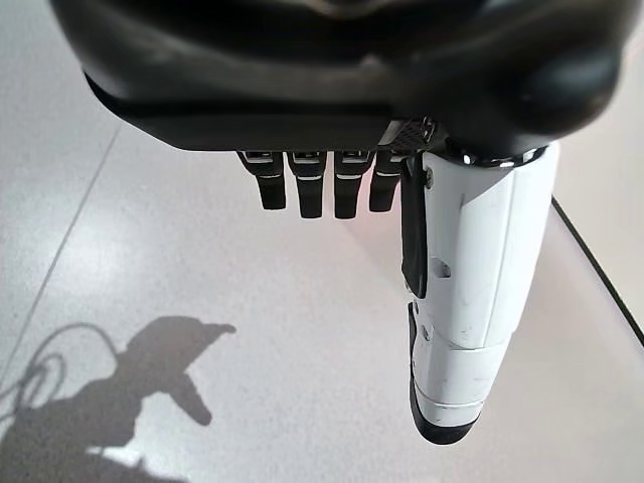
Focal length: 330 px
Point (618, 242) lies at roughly 134.7cm from the camera.
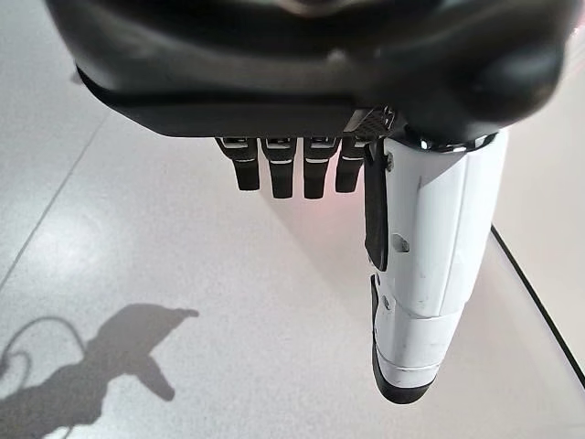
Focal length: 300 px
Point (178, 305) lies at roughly 58.4cm from the camera.
